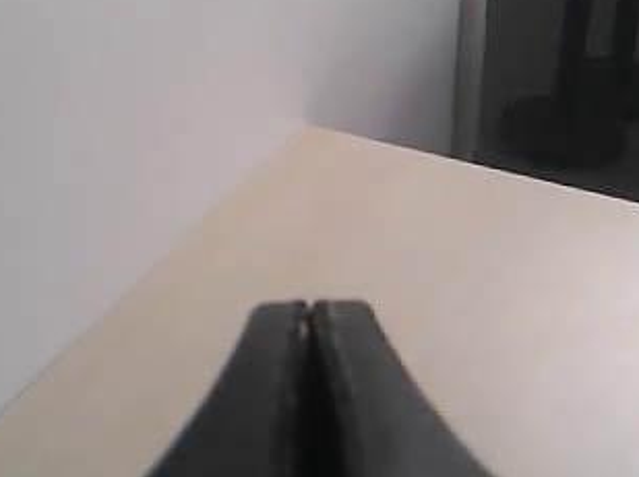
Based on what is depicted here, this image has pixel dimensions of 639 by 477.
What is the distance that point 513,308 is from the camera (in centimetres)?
91.0

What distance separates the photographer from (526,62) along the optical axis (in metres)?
3.05

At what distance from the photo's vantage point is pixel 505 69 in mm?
3029

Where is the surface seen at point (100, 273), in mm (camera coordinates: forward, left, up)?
(873, 186, -29)

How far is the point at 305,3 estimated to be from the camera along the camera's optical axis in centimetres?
109.0

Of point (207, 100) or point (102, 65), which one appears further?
point (207, 100)

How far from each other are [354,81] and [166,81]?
44.8cm

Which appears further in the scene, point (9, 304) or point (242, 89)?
point (242, 89)

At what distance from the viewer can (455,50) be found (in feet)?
5.52

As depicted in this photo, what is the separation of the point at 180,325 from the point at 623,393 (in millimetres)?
365

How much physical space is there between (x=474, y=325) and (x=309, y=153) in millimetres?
327

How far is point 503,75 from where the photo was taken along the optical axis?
9.813 feet

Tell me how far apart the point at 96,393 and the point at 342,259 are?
0.27 metres

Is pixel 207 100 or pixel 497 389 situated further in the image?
pixel 207 100

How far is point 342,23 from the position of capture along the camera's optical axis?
3.939ft

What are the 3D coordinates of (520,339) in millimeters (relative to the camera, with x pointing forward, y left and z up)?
(876, -168, -83)

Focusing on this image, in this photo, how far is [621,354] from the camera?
862mm

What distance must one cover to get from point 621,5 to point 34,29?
236.1cm

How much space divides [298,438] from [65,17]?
689 millimetres

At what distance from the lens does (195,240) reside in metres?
0.99

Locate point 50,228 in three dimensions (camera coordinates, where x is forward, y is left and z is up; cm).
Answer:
(79.2, 20.8, 0.8)

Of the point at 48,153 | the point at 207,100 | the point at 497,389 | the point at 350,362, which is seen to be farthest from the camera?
the point at 207,100

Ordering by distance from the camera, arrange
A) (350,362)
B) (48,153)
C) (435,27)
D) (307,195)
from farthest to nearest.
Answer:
(435,27) > (307,195) > (48,153) > (350,362)
